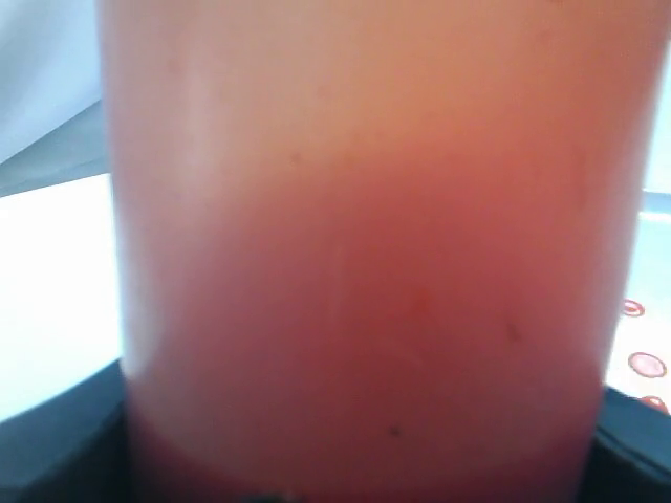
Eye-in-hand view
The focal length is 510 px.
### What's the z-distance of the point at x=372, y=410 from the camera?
0.061 m from the camera.

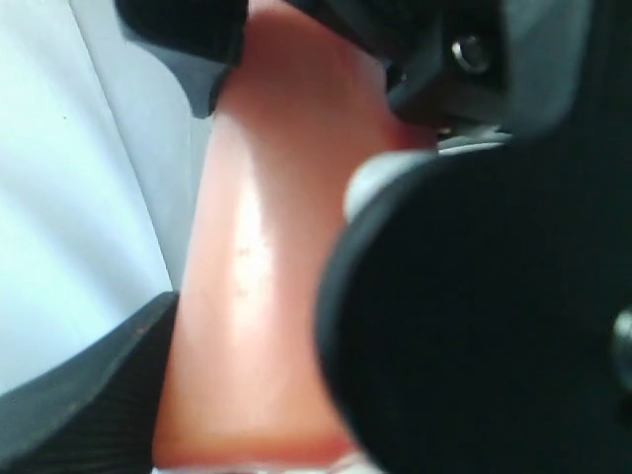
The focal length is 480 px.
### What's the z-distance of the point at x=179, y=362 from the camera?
0.094 m from the camera.

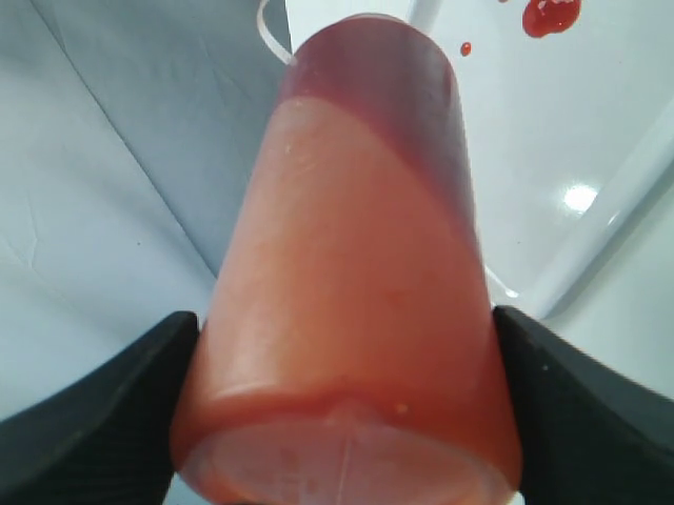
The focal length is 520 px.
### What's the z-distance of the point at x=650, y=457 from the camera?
0.065 m from the camera.

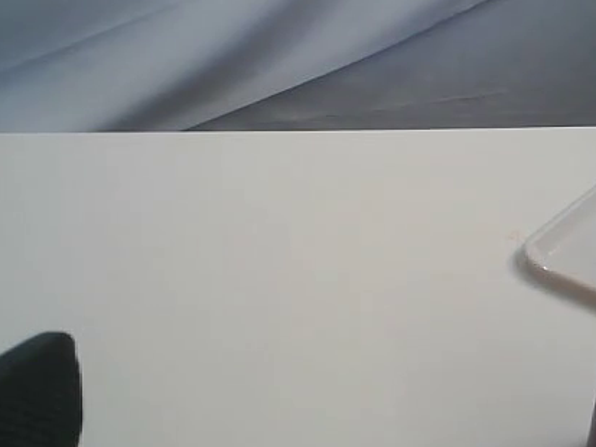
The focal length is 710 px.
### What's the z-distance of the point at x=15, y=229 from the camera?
0.565 m from the camera.

